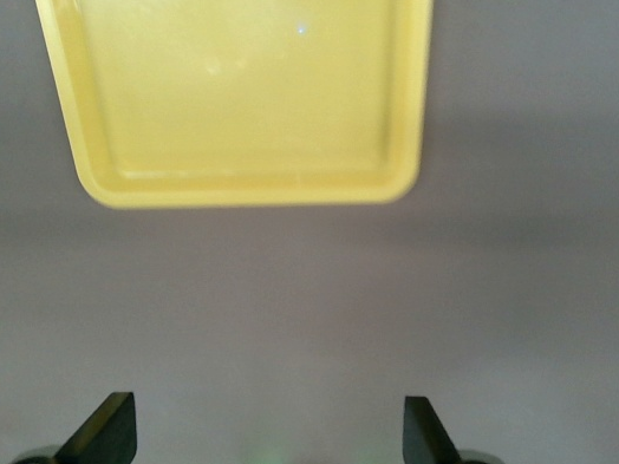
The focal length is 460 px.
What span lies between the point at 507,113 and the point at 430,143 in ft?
0.26

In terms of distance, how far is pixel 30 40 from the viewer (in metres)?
0.42

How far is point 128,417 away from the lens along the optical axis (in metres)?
0.14

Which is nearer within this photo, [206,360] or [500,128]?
[500,128]

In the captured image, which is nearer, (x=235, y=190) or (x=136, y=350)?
(x=235, y=190)

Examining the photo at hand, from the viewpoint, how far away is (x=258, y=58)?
434 millimetres

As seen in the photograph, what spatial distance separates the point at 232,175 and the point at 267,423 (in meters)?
0.35

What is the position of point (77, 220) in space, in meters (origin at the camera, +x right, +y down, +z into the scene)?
(-0.255, -0.013, 0.497)

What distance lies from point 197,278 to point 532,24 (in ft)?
1.40

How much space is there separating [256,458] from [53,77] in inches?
21.51

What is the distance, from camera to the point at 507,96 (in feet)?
1.47

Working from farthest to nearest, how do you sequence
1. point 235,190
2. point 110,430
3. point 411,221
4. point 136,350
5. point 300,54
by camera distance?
point 136,350, point 411,221, point 235,190, point 300,54, point 110,430

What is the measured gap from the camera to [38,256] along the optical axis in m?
0.52

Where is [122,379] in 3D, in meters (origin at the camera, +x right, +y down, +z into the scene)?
(-0.244, 0.192, 0.587)

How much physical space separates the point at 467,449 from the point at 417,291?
277mm

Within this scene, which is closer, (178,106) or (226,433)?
(178,106)

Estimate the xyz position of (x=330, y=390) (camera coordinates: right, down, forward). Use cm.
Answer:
(2.7, 20.7, 59.6)

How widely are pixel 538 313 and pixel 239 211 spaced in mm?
375

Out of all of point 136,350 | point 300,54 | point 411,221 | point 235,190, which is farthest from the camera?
point 136,350

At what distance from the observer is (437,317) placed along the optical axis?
0.55 meters

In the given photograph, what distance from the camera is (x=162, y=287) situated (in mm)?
532

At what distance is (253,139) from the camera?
18.35 inches

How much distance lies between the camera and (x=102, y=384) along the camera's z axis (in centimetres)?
59.1
